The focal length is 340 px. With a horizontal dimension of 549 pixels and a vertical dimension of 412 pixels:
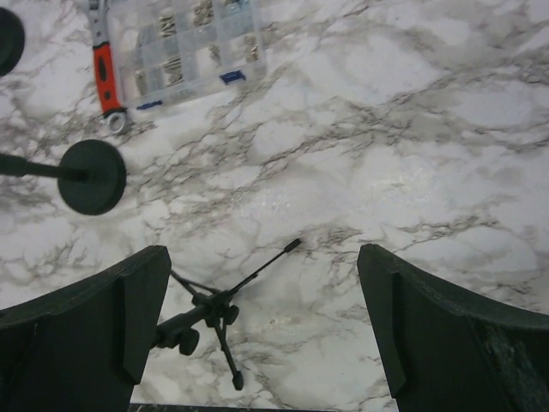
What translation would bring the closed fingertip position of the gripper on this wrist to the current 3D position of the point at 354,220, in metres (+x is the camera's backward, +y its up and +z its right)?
(-0.247, 0.005, 0.098)

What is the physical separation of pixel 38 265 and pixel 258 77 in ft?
1.42

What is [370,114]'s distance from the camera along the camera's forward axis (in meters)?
0.40

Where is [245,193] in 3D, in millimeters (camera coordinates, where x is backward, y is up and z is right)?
(-429, 18, -39)

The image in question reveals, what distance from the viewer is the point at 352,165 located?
0.40 meters

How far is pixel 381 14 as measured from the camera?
0.40m

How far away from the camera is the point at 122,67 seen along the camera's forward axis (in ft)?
1.57

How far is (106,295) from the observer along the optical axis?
9.3 cm

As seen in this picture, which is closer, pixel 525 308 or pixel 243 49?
pixel 525 308

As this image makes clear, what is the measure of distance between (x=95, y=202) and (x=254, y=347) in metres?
0.29

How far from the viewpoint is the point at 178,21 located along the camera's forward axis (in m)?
0.46

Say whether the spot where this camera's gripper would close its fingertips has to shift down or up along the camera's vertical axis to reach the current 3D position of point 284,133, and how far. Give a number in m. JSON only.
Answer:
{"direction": "up", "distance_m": 0.112}

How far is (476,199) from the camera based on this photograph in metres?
0.36

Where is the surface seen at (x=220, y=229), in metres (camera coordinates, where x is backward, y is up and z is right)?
(-0.436, -0.028, -0.072)

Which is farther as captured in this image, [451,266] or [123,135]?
[123,135]

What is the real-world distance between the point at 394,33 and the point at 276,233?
27.4cm

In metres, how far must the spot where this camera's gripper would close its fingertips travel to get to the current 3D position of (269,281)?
0.28

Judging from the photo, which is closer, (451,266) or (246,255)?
(451,266)

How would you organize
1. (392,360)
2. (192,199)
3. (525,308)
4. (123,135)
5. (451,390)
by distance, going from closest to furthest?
(451,390)
(392,360)
(525,308)
(192,199)
(123,135)

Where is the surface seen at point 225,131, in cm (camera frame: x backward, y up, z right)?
(-43.9, 9.9, -6.7)

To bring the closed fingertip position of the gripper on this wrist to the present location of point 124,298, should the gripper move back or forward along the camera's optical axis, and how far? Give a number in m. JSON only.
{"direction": "back", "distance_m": 0.045}

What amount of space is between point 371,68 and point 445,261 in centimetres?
23.8

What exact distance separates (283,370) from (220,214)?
0.21 m

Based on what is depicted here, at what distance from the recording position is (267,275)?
1.376 ft

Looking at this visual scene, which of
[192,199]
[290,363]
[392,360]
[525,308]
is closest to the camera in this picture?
[392,360]

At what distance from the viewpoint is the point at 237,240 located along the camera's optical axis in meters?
0.43

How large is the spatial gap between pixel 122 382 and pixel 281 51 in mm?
411
